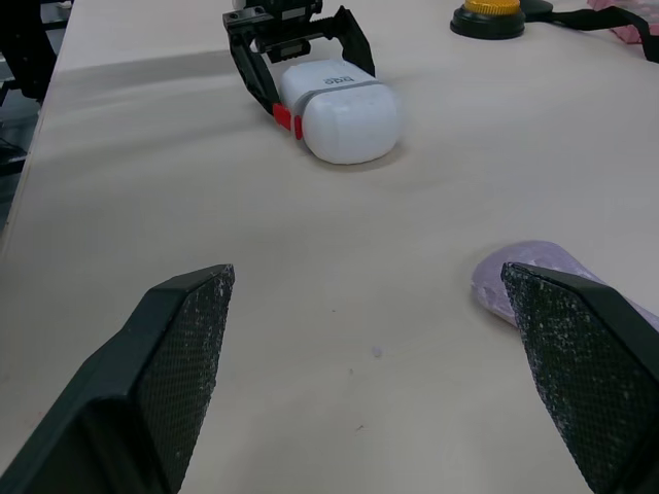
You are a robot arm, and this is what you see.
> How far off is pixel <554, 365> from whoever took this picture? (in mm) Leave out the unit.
82
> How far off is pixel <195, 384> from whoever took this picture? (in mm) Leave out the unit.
76
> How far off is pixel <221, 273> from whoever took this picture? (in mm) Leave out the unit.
97
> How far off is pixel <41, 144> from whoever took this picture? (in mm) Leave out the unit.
297
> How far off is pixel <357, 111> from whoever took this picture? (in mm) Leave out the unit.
251
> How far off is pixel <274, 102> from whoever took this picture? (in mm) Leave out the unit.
290
